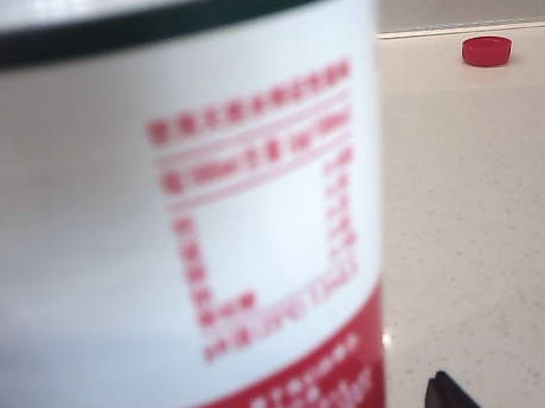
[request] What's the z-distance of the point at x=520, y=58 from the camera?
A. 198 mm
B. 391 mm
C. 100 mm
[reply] B.
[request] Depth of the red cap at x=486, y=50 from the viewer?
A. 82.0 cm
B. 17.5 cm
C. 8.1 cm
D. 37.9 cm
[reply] D.
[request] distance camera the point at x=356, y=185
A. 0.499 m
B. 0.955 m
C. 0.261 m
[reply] C.
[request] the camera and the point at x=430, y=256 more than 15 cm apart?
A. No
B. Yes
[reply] B.
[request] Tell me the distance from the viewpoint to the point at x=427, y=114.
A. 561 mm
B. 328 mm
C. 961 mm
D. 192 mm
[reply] B.
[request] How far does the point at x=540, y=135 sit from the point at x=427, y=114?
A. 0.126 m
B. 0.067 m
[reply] B.
